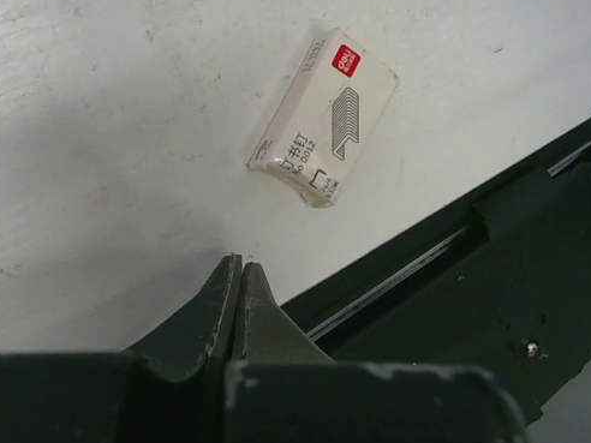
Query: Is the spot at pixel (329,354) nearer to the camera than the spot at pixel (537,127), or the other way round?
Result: The spot at pixel (329,354)
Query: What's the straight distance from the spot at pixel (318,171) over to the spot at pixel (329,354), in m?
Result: 0.088 m
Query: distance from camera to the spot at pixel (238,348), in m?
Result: 0.079 m
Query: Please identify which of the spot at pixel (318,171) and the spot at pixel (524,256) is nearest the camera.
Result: The spot at pixel (318,171)
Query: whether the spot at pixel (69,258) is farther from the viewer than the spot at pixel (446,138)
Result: No
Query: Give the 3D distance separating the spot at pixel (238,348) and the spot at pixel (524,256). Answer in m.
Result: 0.223 m
